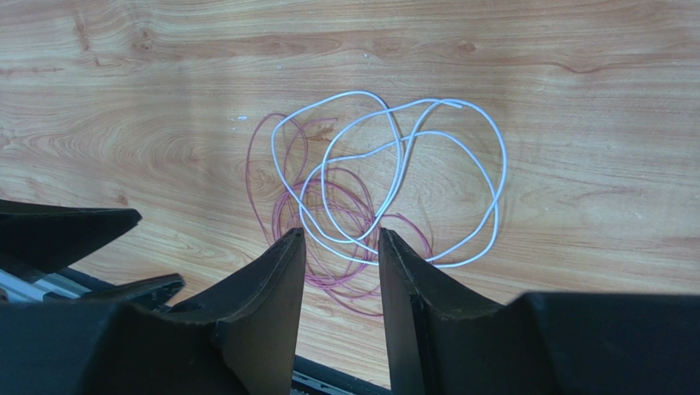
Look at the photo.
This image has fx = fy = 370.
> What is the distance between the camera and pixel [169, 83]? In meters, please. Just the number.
0.32
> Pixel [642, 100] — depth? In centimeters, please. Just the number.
19
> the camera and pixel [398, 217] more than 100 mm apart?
Yes.
